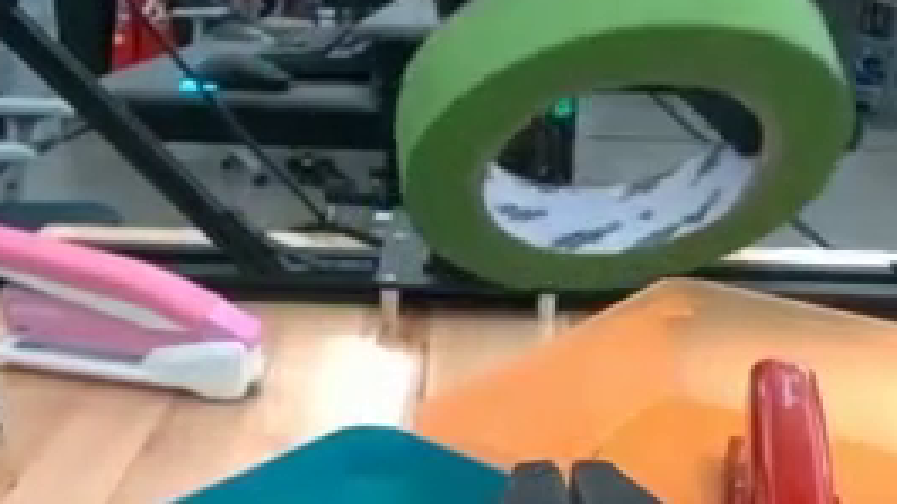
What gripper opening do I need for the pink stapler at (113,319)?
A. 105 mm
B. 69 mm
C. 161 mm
B
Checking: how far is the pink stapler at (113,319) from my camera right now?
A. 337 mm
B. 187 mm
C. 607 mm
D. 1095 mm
C
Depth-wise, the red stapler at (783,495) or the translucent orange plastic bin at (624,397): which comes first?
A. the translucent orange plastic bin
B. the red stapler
B
